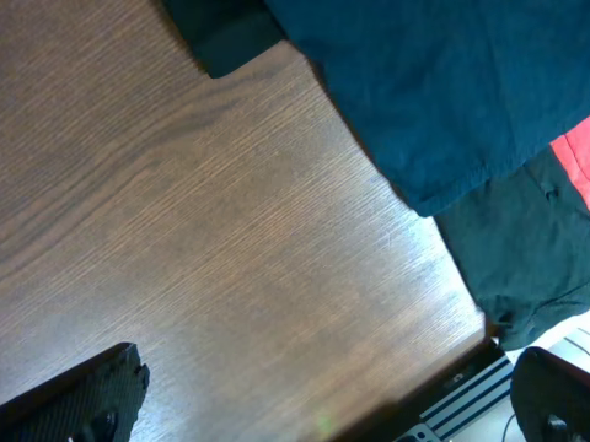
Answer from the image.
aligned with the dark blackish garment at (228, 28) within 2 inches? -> No.
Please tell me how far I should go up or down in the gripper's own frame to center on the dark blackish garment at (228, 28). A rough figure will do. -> Up 3 inches.
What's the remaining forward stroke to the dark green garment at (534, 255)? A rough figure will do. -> 9 inches.
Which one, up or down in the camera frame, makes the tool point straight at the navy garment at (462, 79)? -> Up.
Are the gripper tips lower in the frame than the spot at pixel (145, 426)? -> No.
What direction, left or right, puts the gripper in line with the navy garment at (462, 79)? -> Right.
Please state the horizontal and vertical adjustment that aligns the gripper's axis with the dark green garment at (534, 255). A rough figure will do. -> Right 7 inches, down 4 inches.
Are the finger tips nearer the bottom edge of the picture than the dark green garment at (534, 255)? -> Yes.
